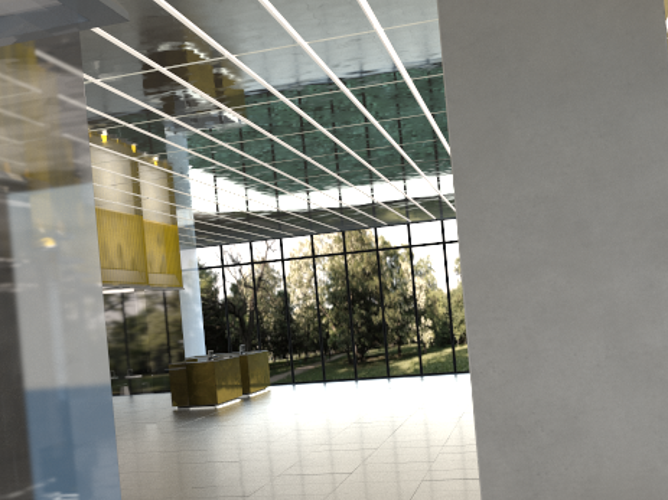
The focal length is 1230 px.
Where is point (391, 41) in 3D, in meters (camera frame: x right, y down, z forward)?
(0.62, -2.51, 16.03)

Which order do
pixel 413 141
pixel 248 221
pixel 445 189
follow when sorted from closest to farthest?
1. pixel 413 141
2. pixel 445 189
3. pixel 248 221

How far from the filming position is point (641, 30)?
1082 cm

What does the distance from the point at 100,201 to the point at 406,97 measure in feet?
37.8

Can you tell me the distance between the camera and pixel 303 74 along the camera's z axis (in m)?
17.3

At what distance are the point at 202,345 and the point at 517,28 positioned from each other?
40842mm

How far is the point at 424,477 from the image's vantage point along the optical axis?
795 inches

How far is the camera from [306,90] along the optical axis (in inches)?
731

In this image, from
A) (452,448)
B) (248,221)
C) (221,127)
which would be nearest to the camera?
(221,127)

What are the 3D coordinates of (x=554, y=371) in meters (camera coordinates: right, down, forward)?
(1.69, 0.99, 10.81)

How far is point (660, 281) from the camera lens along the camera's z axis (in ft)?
35.2

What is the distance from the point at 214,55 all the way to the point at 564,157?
18.8ft

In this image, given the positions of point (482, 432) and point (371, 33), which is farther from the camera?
point (371, 33)

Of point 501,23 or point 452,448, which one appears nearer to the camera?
point 501,23

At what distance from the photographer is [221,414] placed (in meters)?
36.8

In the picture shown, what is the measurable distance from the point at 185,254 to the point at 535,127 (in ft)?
129

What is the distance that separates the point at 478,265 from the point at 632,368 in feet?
4.57

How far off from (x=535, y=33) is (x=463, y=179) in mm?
1252

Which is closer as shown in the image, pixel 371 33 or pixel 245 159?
pixel 371 33

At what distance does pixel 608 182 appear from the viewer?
35.5ft

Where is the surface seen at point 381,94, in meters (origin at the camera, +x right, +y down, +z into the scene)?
(0.63, -2.32, 19.81)

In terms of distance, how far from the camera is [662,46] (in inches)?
425

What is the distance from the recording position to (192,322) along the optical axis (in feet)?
163
